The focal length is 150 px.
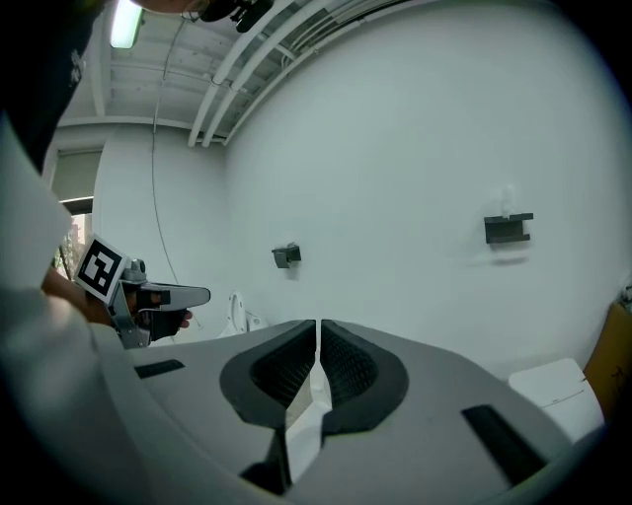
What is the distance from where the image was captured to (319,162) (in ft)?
2.557

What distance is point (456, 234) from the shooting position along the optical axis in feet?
1.477

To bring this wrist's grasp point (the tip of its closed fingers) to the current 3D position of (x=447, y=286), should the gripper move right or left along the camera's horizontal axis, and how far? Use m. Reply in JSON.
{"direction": "right", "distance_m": 0.536}

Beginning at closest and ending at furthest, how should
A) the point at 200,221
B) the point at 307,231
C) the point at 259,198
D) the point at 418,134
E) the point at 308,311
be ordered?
the point at 418,134 → the point at 307,231 → the point at 308,311 → the point at 259,198 → the point at 200,221

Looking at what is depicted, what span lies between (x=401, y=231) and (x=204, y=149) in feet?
7.619

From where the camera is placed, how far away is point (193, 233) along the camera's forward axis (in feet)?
4.481

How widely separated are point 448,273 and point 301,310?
3.014 feet

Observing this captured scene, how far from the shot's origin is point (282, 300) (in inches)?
45.67

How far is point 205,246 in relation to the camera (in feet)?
4.787

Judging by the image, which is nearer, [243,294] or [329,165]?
[329,165]

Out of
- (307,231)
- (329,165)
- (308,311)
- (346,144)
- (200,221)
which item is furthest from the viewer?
(200,221)

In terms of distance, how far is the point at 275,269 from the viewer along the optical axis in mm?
1166

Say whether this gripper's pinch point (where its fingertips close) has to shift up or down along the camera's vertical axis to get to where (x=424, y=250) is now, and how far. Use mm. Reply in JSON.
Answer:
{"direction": "up", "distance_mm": 47}

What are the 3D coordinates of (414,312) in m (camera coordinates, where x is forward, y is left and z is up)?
(0.583, -0.438, -0.289)

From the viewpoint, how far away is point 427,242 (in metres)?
0.526

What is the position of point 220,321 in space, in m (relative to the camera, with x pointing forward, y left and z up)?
(1.460, 1.122, -0.841)

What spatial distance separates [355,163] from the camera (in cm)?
65.8

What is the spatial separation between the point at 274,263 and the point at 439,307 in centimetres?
109.5

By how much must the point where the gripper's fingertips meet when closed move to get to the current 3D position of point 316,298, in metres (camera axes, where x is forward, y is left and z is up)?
(0.828, 0.001, -0.268)

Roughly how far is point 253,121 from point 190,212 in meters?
1.174

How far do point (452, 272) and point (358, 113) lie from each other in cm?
84.9

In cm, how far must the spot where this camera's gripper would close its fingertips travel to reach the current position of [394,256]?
61.8

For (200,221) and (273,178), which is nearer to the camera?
(273,178)

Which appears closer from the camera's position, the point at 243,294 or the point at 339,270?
the point at 339,270

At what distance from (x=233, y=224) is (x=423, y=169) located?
1760 mm

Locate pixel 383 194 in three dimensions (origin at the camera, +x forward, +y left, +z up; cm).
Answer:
(60.7, -28.9, 23.7)

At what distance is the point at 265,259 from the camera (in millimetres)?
1239
